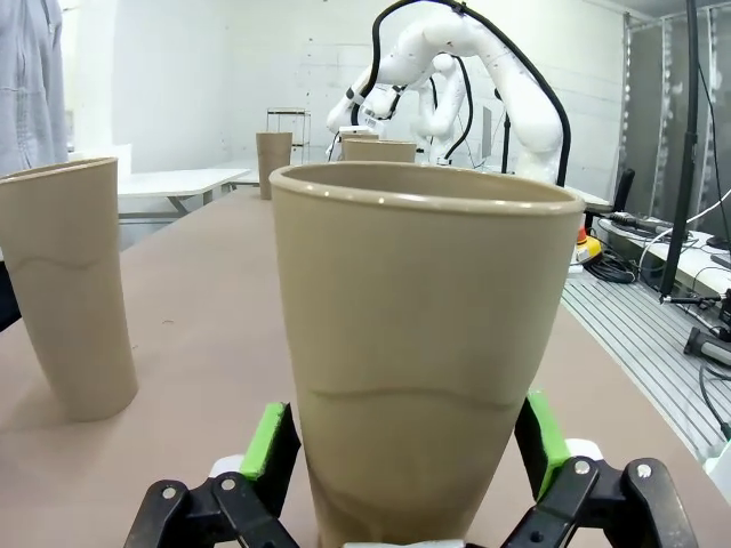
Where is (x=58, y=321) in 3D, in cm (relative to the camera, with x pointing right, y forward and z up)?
(-17.6, 19.0, -2.2)

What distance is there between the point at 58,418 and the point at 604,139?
4.359 meters

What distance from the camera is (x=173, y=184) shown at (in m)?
1.260

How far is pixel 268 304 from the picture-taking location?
0.410 metres

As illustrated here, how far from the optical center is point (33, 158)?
0.494 m

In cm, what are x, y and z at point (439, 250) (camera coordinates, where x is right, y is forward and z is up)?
(1.1, 6.5, 0.5)

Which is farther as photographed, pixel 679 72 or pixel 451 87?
pixel 679 72

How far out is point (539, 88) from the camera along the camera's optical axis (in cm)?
81.4

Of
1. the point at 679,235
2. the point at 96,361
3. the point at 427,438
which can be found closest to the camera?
the point at 427,438

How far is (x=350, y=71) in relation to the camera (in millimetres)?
3373

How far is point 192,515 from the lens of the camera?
8.2 centimetres

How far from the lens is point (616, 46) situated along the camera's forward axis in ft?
10.000

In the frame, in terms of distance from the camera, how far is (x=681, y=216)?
0.529 m

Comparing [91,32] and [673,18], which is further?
[673,18]

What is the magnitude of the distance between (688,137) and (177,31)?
2.714m

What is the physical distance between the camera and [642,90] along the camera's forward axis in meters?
2.904

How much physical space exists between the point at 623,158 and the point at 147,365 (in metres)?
4.283

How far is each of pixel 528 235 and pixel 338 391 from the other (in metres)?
0.049

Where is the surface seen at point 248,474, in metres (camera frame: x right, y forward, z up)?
(-0.030, 0.094, -0.048)

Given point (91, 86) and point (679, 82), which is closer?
point (91, 86)

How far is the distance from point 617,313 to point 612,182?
3596mm

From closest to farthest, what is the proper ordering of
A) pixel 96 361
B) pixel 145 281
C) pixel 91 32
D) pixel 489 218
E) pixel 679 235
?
1. pixel 489 218
2. pixel 96 361
3. pixel 145 281
4. pixel 679 235
5. pixel 91 32
